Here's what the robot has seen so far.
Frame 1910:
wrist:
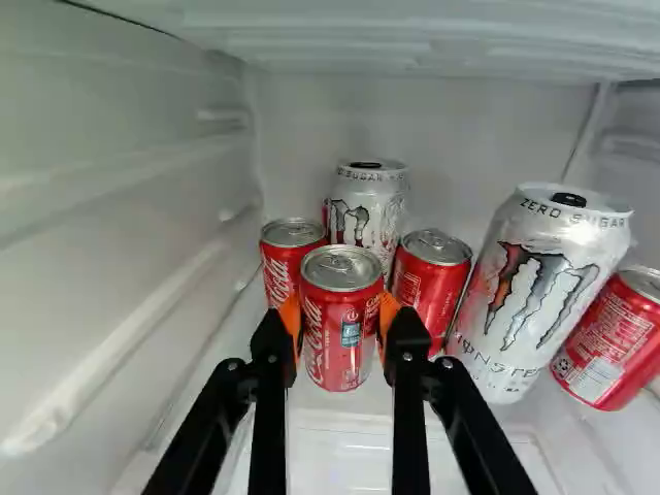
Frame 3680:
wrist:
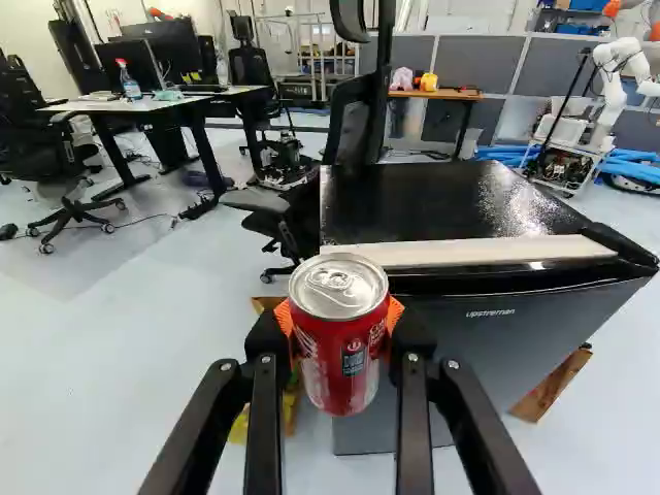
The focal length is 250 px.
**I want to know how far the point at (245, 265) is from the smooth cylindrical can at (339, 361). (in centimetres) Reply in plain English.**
Around 151.4 cm, point to point.

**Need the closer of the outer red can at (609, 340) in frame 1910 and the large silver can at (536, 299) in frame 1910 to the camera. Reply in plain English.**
the large silver can

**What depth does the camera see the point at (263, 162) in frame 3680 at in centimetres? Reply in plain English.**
It's about 267.0 cm away.

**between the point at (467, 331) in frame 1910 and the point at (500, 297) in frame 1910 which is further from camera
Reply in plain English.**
The point at (467, 331) in frame 1910, it's more distant.

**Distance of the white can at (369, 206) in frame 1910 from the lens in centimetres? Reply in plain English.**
Roughly 18.7 cm.

